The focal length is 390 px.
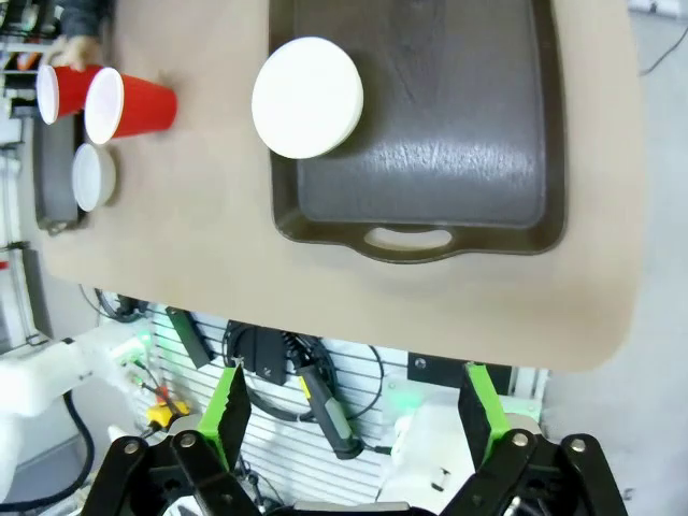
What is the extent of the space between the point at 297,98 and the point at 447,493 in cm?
45.1

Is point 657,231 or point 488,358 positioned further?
point 657,231

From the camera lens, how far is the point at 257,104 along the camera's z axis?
35.1 cm

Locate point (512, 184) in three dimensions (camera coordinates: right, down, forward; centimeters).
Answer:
(14.3, -7.2, 31.8)

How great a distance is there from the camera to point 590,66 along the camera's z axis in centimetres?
26.1

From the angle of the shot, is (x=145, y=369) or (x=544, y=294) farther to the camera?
(x=145, y=369)

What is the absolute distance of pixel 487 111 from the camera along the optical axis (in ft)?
1.026

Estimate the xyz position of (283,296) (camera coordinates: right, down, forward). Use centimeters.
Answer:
(-7.8, 3.5, 45.6)

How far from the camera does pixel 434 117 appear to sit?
1.098 ft

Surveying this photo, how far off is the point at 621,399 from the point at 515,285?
1.174m

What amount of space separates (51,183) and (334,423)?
785 mm

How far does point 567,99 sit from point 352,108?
188mm

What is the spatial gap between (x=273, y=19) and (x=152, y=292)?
1.477ft

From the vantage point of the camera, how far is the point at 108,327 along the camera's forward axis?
2.729ft

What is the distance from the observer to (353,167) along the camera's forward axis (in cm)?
37.9

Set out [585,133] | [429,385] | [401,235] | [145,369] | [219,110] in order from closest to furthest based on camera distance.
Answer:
1. [585,133]
2. [401,235]
3. [219,110]
4. [429,385]
5. [145,369]

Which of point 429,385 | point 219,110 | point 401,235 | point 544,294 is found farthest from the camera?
point 429,385

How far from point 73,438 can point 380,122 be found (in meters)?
4.688

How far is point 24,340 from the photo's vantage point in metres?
2.875

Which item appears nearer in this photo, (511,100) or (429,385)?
(511,100)

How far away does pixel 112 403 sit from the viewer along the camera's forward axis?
2476 millimetres

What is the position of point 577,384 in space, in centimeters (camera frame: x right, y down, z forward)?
(78.5, 40.5, 114.3)

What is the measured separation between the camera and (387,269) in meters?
0.389
